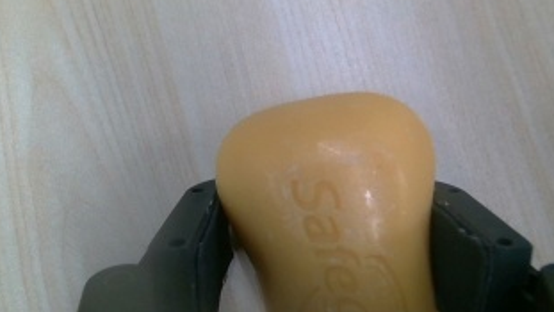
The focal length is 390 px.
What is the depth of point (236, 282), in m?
0.106
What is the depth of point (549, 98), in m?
0.109
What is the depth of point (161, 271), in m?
0.067
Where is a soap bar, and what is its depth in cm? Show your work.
Pixel: (325, 164)
Endpoints: (256, 272), (428, 241)
Apparent size = sqrt((428 - 256)^2 + (272 - 241)^2) = 175 px
Real size ≈ 3.6 cm
Depth = focal length * real size / apparent size = 390 * 3.6 / 175 = 8.0 cm
